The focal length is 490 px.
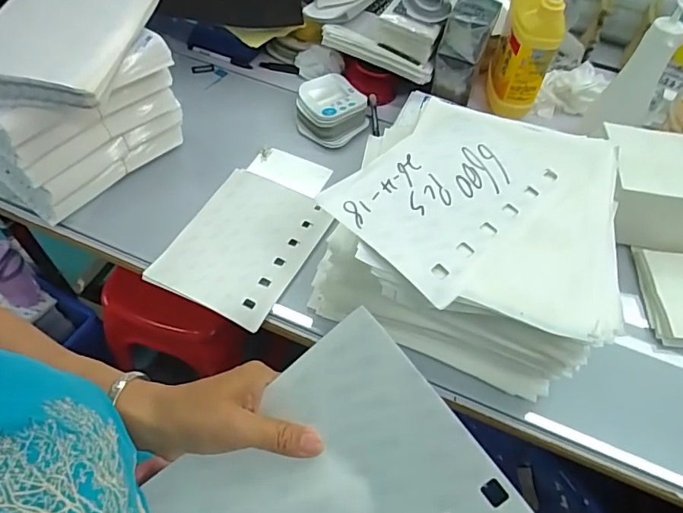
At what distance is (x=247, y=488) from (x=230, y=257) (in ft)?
1.185

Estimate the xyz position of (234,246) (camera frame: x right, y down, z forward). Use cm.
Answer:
(-14.3, -1.4, 66.2)

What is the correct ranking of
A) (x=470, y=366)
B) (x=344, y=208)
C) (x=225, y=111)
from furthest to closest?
(x=225, y=111) > (x=470, y=366) > (x=344, y=208)

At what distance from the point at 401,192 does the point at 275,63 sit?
1.609 feet

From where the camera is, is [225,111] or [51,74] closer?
[51,74]

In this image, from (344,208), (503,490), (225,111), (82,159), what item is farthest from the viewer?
(225,111)

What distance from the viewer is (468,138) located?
0.556 meters

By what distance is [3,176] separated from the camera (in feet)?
2.226

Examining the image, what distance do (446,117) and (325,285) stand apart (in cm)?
24.0

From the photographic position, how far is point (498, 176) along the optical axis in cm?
52.3

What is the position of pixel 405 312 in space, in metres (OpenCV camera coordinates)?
(0.069, 0.061, 0.537)

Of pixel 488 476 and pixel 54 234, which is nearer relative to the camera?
pixel 488 476

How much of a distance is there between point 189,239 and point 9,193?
0.268 metres

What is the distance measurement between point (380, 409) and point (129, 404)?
166 millimetres

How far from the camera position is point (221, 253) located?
652 millimetres

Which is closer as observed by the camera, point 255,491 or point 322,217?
point 255,491

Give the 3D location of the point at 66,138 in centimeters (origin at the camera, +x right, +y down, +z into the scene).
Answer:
(-33.7, -14.4, 60.5)

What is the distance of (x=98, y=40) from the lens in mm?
564

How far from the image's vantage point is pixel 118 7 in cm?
61.7

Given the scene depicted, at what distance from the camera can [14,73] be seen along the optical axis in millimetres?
518

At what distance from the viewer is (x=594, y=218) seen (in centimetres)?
50.3

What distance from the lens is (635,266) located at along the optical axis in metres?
0.700

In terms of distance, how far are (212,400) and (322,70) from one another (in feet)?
2.109
